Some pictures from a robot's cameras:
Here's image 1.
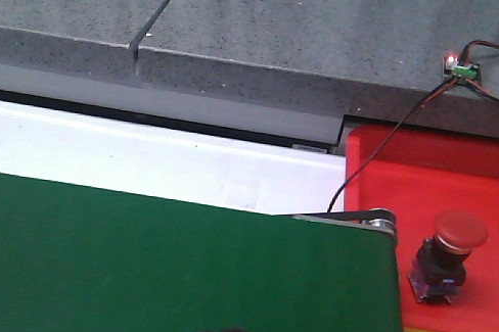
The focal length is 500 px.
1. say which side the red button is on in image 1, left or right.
right
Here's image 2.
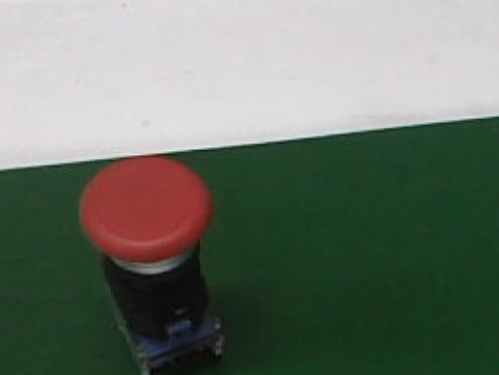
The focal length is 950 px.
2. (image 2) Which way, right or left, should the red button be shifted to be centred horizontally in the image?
right
